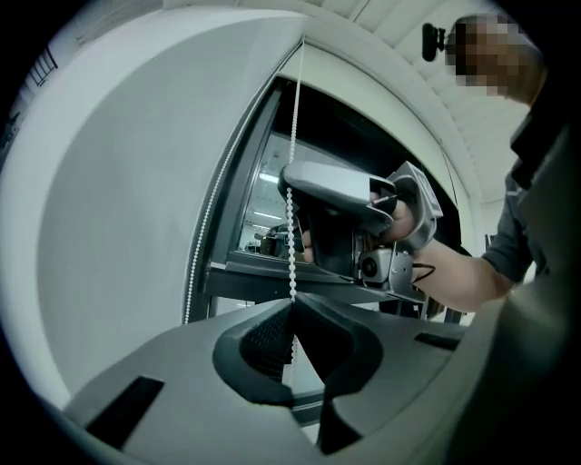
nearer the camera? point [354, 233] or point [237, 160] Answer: Point [354, 233].
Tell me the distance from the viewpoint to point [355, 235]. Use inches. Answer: 5.7 in.
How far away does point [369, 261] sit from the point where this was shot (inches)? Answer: 4.7 in.
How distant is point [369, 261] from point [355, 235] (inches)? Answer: 1.4 in.
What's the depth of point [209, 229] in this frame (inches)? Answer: 10.0 in.
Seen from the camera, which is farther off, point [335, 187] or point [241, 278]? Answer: Point [241, 278].
